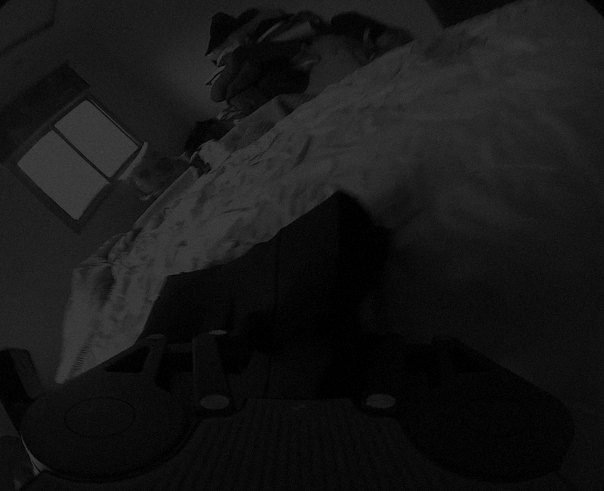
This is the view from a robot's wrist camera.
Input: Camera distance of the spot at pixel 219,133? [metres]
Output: Depth: 2.613 meters.
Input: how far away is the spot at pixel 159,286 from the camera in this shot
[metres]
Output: It's about 0.469 meters away.
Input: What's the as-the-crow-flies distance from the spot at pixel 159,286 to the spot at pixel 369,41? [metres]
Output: I'd say 1.943 meters.
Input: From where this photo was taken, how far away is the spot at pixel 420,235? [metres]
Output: Roughly 0.159 meters from the viewpoint.
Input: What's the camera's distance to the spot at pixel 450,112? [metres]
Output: Its depth is about 0.202 meters.
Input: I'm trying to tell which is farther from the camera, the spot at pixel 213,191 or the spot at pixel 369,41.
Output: The spot at pixel 369,41 is the farther one.
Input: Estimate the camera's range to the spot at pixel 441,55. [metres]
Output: Somewhere near 0.274 meters.
